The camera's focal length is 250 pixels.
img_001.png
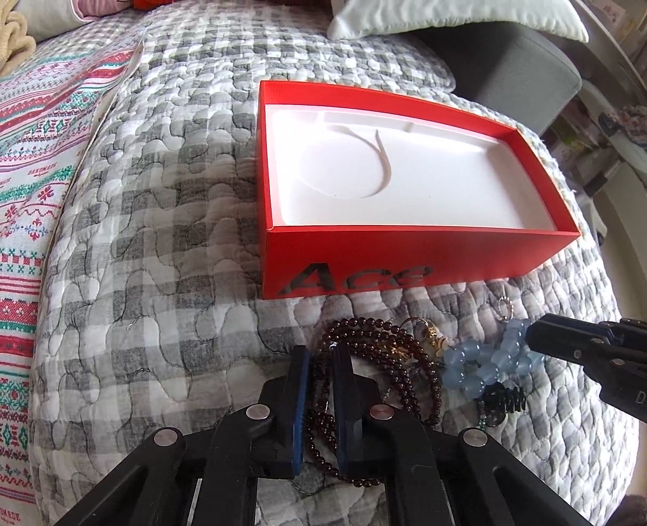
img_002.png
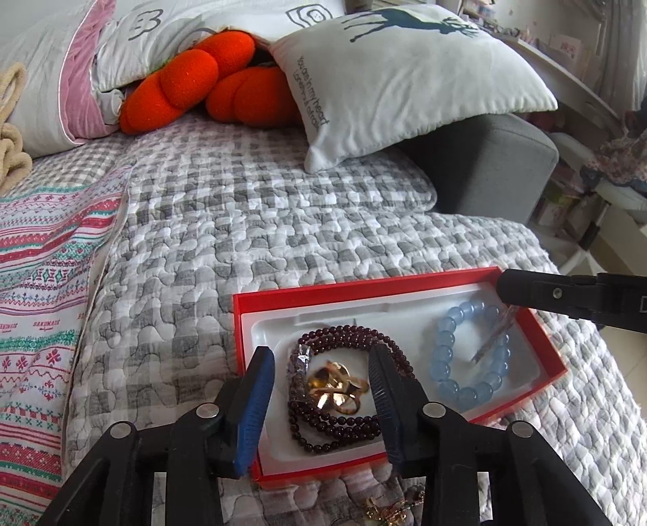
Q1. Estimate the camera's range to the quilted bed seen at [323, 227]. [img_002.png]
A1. 291 mm

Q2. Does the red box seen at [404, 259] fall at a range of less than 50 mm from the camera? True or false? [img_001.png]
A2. False

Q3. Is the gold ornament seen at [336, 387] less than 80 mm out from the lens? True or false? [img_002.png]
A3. False

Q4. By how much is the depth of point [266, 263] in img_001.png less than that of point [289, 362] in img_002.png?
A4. 38 mm

